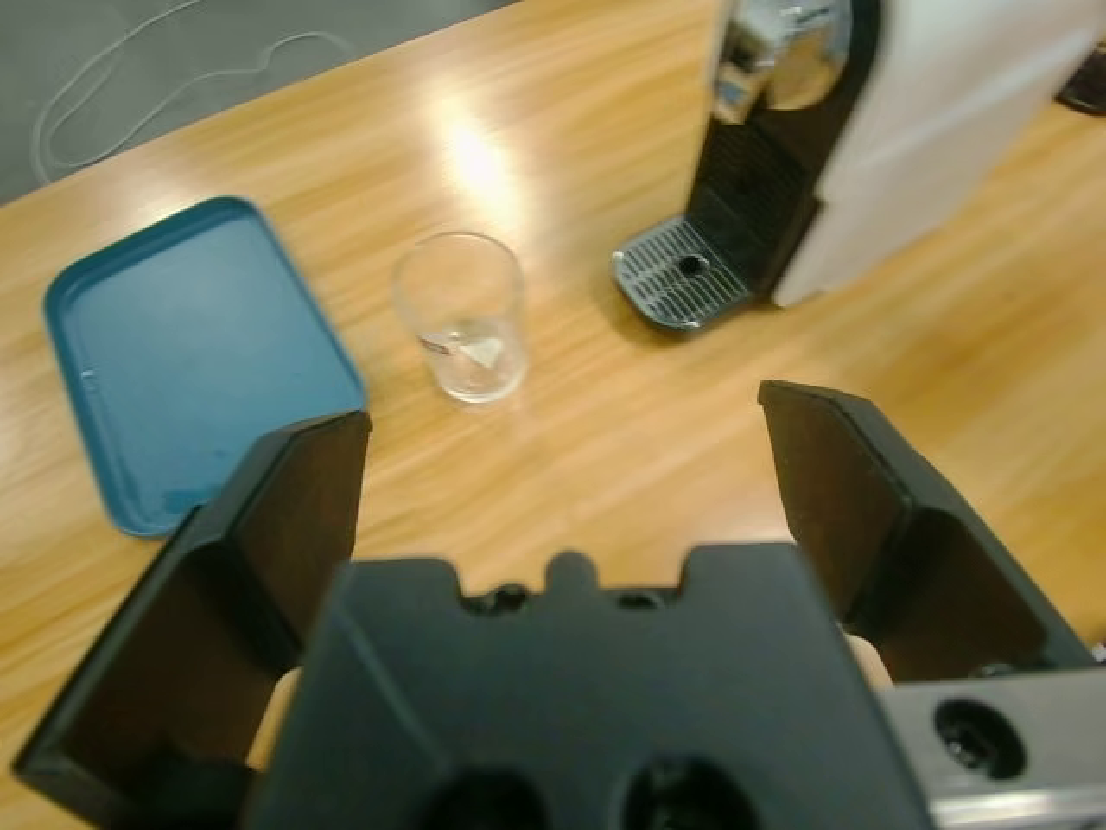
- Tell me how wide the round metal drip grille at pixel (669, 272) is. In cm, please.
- 8.0 centimetres
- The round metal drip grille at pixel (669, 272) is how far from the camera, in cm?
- 35.6 centimetres
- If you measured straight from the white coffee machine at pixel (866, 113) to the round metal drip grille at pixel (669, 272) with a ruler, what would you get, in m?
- 0.147 metres
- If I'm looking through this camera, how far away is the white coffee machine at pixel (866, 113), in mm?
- 225 millimetres
